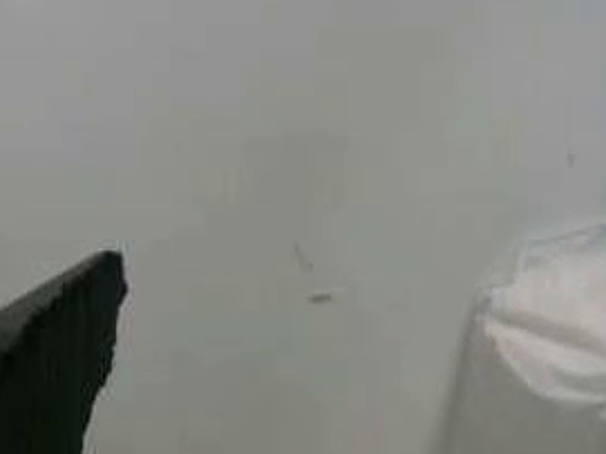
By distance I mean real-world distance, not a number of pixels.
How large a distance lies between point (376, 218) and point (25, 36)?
0.617 feet

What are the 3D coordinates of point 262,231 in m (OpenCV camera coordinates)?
(-0.021, 0.002, 0.387)

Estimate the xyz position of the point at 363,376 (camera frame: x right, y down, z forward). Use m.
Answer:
(0.034, 0.063, 0.403)

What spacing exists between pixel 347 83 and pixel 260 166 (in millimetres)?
55

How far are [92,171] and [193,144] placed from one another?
52 millimetres

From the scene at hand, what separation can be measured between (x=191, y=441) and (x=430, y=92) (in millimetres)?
193

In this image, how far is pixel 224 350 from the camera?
1.299ft

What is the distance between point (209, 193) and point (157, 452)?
0.11 meters

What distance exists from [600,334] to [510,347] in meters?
0.05

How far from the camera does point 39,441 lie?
9.7 cm

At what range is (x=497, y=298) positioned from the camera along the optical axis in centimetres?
40.0

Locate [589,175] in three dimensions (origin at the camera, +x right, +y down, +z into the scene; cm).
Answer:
(15.8, -2.1, 39.4)

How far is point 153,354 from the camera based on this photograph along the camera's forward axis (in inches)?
15.48

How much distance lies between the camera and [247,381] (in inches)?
15.72

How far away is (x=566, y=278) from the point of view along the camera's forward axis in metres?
0.40

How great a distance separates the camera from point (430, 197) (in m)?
0.39

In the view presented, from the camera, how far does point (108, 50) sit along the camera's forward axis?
36.9cm

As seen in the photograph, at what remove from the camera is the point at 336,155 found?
38.4cm
